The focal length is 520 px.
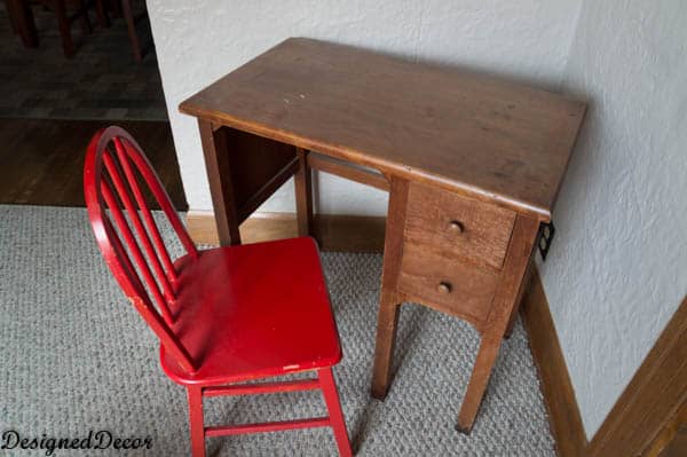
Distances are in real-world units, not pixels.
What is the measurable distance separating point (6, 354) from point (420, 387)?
3.52 ft

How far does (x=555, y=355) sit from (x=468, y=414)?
0.27 m

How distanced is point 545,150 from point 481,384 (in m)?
0.50

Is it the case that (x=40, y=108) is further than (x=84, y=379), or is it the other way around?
(x=40, y=108)

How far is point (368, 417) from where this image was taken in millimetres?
1232

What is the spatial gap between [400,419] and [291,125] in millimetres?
730

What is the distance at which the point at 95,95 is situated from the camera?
2.58 metres

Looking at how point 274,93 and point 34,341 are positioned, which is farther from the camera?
point 34,341

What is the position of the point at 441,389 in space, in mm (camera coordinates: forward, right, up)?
(1293, 242, -399)

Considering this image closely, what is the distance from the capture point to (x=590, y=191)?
3.74ft

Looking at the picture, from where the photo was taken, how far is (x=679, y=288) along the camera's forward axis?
789 mm

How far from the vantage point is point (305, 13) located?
129cm

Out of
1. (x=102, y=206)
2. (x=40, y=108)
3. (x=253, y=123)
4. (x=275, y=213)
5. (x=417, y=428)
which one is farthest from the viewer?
(x=40, y=108)

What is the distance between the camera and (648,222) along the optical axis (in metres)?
0.89

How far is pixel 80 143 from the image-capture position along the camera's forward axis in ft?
7.28

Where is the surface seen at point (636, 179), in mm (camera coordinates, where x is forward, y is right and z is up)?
(947, 530, 89)

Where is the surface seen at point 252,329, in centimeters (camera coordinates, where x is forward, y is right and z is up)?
(96, -17, -18)

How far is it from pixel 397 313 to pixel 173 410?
59cm

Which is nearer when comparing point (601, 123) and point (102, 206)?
point (102, 206)

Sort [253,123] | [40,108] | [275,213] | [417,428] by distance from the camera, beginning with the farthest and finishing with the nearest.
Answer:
[40,108]
[275,213]
[417,428]
[253,123]

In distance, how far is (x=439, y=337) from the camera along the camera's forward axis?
1.42 meters

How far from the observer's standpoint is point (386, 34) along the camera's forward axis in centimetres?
129

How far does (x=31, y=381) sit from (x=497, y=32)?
56.1 inches
